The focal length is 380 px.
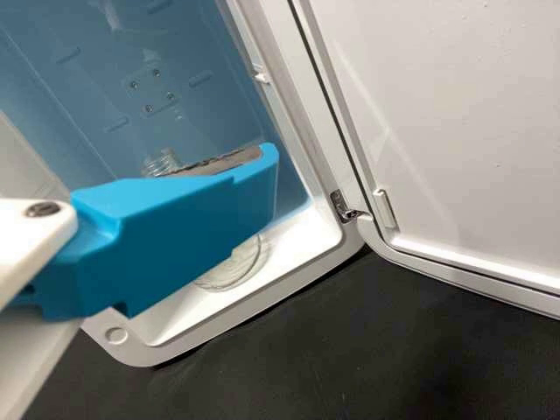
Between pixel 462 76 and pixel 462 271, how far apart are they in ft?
0.462

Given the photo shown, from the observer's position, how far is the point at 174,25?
32.1cm

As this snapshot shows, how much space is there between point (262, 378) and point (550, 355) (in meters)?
0.203

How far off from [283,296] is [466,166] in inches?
8.28

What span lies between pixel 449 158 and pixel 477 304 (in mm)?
115

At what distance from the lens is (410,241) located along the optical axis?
11.77 inches

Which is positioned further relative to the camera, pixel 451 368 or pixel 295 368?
pixel 295 368

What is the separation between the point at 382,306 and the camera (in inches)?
12.23

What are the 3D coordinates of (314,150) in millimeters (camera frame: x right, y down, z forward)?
(32, -50, 314)

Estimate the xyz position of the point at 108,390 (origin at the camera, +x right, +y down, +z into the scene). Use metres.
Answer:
(-0.178, 0.191, 0.408)

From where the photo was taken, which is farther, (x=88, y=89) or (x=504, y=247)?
(x=88, y=89)

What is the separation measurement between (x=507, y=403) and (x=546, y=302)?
62 millimetres

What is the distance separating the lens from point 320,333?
0.321m

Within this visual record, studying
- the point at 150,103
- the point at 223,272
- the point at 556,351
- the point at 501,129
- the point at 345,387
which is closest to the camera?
the point at 501,129

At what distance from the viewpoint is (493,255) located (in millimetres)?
243

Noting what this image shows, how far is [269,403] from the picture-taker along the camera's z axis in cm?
29.7

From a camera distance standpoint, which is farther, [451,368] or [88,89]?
[88,89]

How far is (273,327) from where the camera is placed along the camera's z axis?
1.161 ft

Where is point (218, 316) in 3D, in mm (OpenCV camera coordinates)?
(-56, 103, 371)

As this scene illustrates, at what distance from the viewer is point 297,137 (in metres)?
0.307

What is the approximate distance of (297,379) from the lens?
0.986ft

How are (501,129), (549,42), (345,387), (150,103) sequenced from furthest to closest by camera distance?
1. (150,103)
2. (345,387)
3. (501,129)
4. (549,42)

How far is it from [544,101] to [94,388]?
1.548 feet
